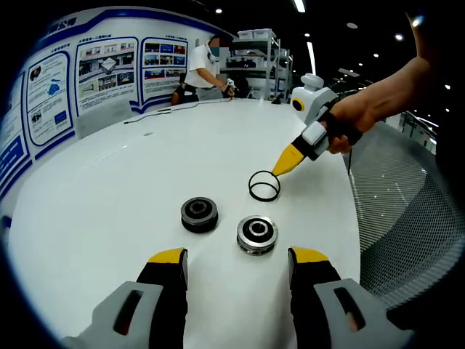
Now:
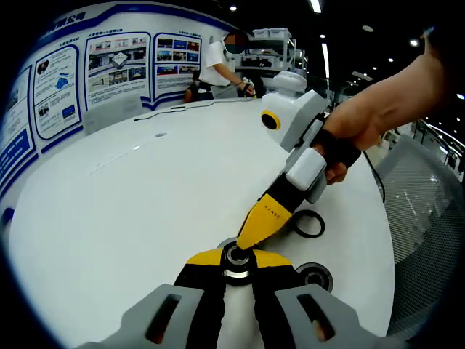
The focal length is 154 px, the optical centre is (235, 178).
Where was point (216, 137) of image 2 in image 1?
[196, 133]
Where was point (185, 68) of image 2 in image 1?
[172, 72]
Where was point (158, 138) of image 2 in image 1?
[147, 137]
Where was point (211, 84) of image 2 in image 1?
[196, 87]
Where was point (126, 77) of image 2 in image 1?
[115, 82]
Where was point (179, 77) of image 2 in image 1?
[166, 80]
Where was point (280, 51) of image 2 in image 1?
[265, 52]
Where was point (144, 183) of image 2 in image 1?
[133, 171]
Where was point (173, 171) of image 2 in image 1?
[157, 161]
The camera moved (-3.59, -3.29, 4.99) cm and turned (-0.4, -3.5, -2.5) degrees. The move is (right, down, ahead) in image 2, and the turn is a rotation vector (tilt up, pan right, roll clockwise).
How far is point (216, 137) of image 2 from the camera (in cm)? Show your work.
In image 1: (196, 133)
Lens distortion: small
With the camera's turn undone = (196, 133) rotated by (0.4, 3.5, 2.5) degrees = (208, 131)
Shift in x = 208 - 216 = -8 px, too small to triangulate
Estimated depth ≈ 40.4 cm
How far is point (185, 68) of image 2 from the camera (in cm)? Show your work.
In image 1: (172, 72)
Lens distortion: too large to triangulate
Estimated depth ≈ 198.2 cm
